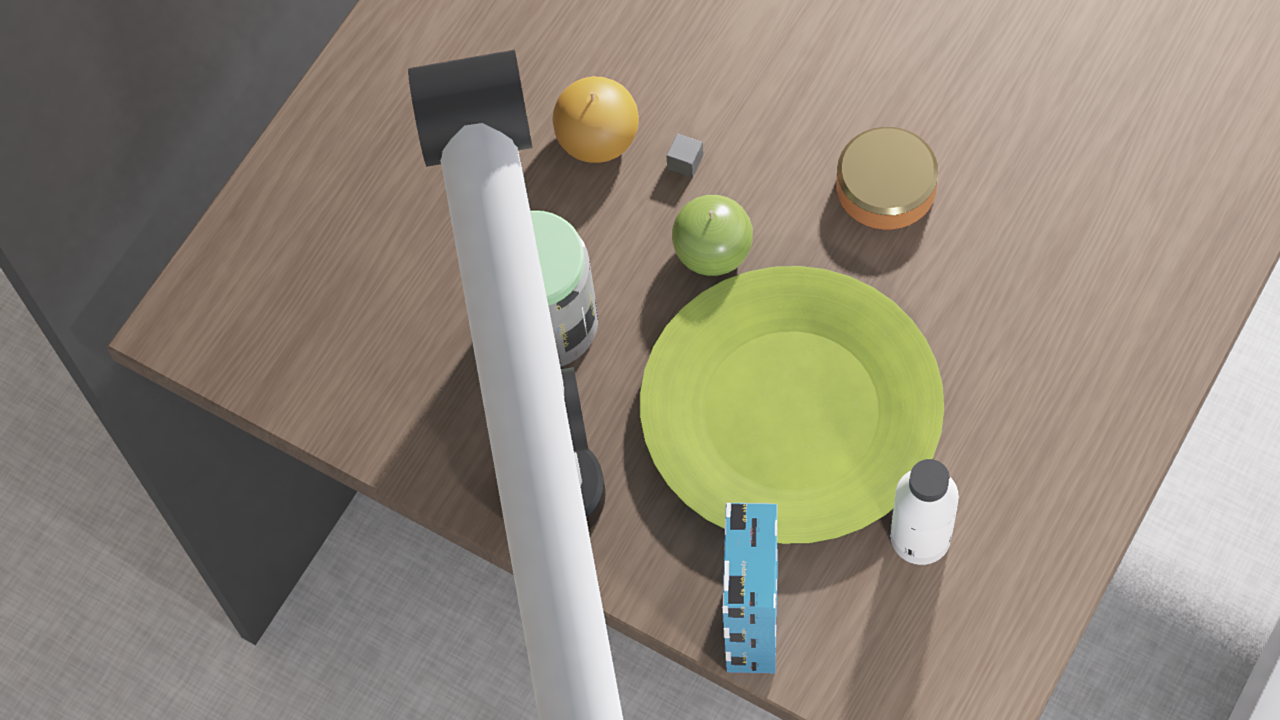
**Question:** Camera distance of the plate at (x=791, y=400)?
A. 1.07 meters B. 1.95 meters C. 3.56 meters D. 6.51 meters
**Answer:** B

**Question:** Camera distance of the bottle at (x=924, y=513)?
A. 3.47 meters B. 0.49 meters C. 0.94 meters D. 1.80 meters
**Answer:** D

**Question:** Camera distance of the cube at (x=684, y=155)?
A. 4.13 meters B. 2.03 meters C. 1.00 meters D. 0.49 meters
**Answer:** B

